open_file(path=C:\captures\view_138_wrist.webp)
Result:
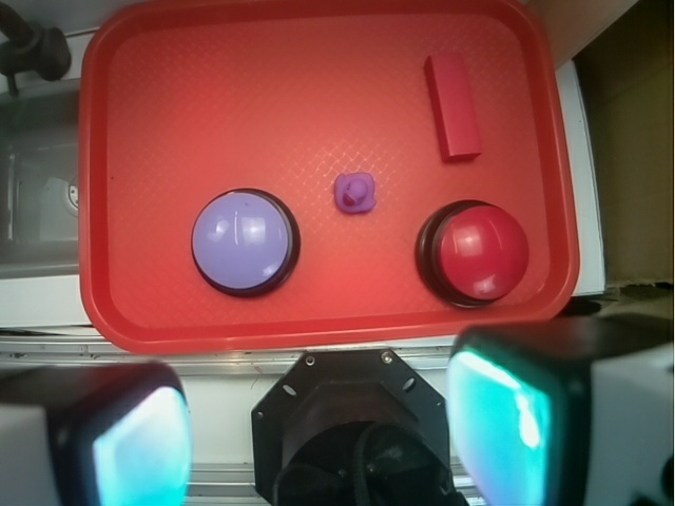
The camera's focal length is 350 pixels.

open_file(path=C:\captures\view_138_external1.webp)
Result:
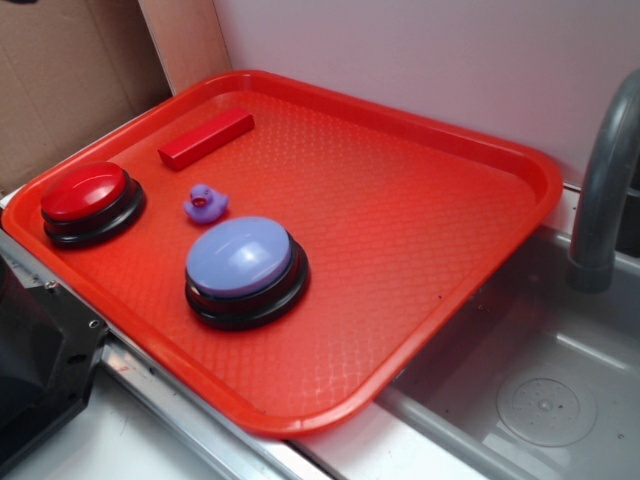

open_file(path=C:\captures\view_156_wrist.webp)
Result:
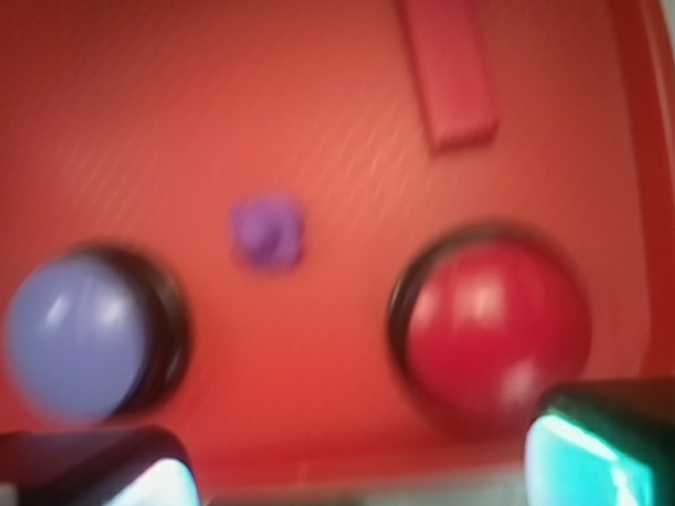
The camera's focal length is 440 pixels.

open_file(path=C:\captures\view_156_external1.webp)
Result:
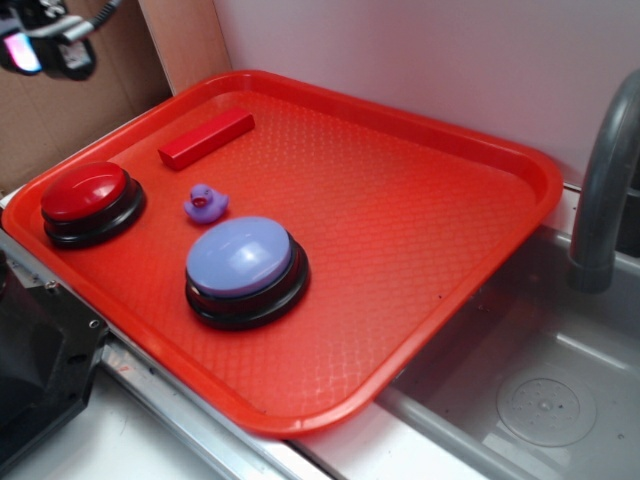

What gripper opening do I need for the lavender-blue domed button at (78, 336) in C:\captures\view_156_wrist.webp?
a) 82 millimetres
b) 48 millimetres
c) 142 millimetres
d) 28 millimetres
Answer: a)
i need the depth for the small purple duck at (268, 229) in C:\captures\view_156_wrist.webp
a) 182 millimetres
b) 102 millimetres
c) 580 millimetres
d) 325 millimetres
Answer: a)
